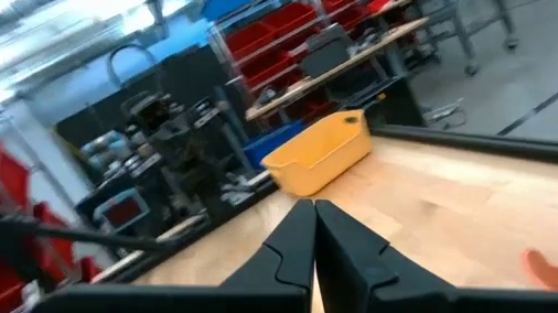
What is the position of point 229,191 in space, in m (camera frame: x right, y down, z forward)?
(-0.108, 0.077, 0.794)

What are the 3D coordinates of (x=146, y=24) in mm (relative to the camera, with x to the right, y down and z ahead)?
(-1512, -1499, 4033)

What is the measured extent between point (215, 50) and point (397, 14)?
191.7 centimetres

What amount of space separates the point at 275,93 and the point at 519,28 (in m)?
2.940

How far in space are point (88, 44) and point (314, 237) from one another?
4.617 m

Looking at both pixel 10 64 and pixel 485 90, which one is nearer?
pixel 485 90

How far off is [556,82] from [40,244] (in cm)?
320.3

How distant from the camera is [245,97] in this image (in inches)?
144.23

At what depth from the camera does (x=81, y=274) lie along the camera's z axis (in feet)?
5.499

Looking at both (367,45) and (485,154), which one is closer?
(485,154)

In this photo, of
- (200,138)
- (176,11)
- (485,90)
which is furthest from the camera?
(176,11)

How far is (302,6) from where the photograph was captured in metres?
3.614

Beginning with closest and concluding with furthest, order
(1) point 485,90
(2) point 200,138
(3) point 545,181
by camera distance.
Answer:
1. (3) point 545,181
2. (2) point 200,138
3. (1) point 485,90

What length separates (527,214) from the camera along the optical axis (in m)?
0.347

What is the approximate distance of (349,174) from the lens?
653 mm

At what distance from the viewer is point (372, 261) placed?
0.067m

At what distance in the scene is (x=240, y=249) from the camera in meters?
0.602

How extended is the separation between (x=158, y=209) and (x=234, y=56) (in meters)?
1.679

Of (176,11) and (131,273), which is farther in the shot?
(176,11)

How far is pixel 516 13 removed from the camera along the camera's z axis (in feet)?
14.726

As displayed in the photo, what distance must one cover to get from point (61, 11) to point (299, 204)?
4535 millimetres

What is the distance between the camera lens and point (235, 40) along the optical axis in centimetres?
358.5

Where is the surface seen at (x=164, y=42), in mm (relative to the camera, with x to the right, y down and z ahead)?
(-1308, -1308, 4073)
